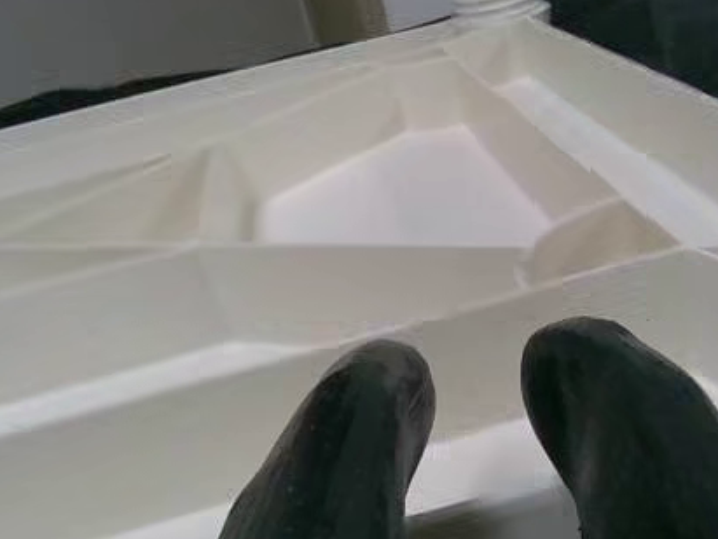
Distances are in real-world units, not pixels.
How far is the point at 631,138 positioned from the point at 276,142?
0.157m

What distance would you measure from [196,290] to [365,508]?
0.155 metres

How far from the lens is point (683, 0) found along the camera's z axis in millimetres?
405

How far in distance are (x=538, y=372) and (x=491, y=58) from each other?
0.345m

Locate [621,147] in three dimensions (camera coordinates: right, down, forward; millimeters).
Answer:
(109, -51, 282)

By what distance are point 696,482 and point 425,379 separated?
0.042 m

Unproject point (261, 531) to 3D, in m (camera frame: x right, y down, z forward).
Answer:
(-0.009, 0.024, 0.064)

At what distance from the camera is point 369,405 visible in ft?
0.254

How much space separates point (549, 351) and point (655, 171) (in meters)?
0.190

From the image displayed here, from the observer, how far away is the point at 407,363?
0.301 feet

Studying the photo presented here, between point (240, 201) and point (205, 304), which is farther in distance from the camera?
point (240, 201)

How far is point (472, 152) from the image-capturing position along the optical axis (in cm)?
32.1

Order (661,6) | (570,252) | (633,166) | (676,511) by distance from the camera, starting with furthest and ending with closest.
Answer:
(661,6) > (633,166) > (570,252) > (676,511)

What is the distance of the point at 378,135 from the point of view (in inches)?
13.56

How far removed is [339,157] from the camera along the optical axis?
1.111ft

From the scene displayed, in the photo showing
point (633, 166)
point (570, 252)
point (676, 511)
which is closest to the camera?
point (676, 511)

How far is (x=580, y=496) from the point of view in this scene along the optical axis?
77 mm

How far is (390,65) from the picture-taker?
343mm

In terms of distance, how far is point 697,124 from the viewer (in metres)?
0.233

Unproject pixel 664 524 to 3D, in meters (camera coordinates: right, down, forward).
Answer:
(0.027, 0.023, 0.059)

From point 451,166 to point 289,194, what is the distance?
74 mm

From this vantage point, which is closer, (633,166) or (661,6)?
(633,166)

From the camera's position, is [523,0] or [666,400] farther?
[523,0]
